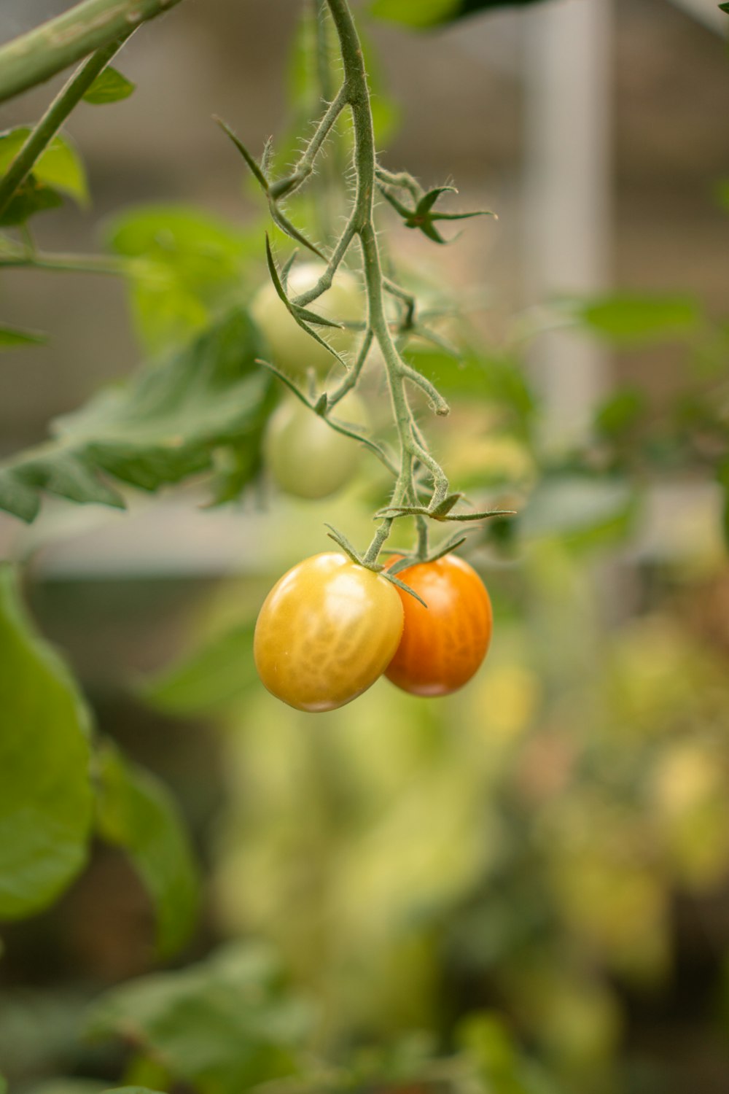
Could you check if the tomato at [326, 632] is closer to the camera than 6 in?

No

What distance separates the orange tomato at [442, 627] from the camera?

About 8.7 in

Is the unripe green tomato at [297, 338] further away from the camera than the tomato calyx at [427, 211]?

Yes

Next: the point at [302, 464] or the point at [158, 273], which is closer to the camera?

The point at [302, 464]

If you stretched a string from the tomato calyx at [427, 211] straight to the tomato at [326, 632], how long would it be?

About 3.0 in

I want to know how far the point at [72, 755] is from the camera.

About 11.4 in

